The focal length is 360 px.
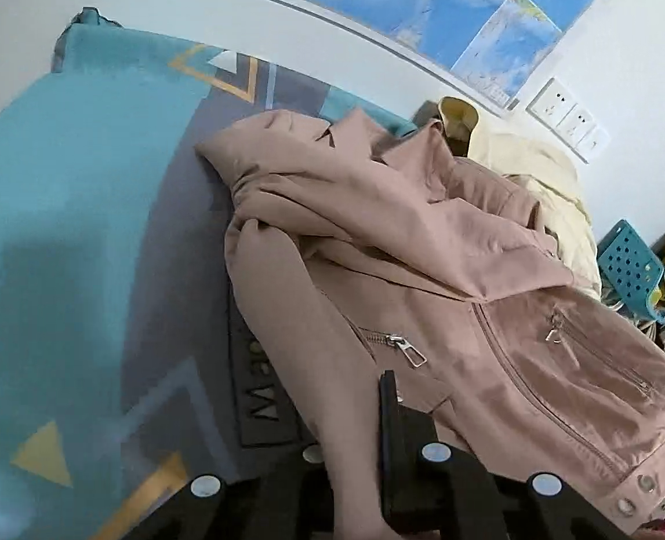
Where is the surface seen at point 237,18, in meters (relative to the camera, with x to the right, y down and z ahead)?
(-0.143, -0.362, 0.414)

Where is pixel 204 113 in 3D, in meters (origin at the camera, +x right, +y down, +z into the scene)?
(-0.155, -0.187, 0.385)

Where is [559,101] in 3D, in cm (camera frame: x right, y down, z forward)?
(42.8, -33.9, 54.4)

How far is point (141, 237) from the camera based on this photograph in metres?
0.23

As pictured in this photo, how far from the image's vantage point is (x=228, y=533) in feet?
0.20

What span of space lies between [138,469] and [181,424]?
0.04 metres

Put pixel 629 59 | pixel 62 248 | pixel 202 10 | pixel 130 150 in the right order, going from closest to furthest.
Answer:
pixel 62 248 < pixel 130 150 < pixel 202 10 < pixel 629 59

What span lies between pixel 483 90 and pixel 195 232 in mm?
534

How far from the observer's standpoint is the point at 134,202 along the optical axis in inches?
10.05

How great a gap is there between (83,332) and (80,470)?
0.08 meters

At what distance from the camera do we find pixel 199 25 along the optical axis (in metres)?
0.41

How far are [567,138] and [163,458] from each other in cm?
82.9

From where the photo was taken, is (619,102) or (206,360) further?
(619,102)

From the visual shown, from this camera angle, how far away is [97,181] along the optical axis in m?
0.25

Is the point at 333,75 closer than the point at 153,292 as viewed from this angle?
No

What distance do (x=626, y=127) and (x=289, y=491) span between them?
933 mm

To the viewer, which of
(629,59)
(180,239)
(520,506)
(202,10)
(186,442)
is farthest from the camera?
(629,59)

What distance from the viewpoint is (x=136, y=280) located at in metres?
0.21

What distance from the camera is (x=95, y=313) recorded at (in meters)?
0.18

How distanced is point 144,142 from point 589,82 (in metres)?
0.75

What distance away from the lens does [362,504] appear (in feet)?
0.23

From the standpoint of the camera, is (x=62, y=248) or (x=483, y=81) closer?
(x=62, y=248)

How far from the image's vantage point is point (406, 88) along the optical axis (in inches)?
20.83
